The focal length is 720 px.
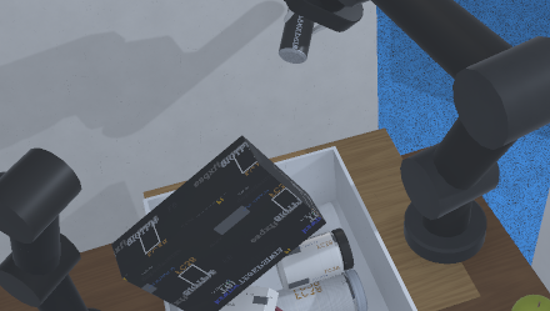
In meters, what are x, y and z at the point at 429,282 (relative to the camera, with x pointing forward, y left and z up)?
(1.052, -0.231, -0.191)

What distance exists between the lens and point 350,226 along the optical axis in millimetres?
1136

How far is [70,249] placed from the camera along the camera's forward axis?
911 mm

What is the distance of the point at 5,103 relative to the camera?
1.358 m

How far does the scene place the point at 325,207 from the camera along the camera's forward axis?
3.438 ft

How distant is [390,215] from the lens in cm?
115.3

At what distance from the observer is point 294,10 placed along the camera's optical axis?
122.9cm

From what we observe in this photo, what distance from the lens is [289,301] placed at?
0.974 m

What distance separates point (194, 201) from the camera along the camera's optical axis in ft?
2.796

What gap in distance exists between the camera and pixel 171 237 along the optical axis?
0.842m

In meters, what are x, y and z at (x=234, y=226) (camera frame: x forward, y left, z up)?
(0.870, 0.048, -0.086)
